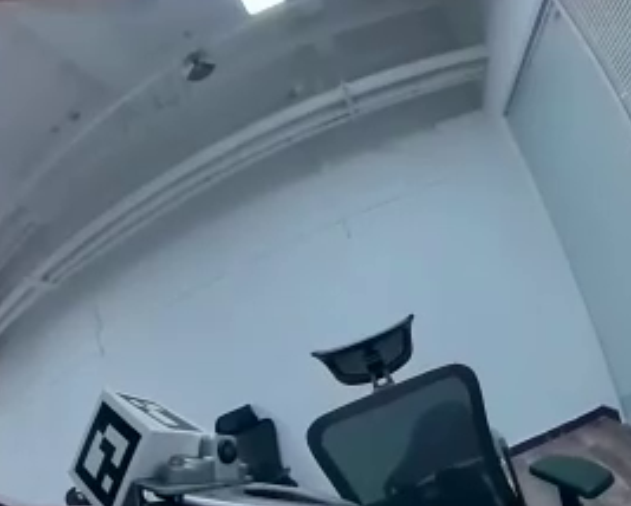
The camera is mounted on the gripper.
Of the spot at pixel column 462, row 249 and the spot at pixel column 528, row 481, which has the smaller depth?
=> Should be the spot at pixel column 528, row 481.
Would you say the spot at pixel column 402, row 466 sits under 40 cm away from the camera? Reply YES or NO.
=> NO
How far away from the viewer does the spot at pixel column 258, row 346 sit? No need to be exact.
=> It's roughly 275 cm from the lens.
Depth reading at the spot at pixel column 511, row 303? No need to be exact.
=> I'd estimate 217 cm.
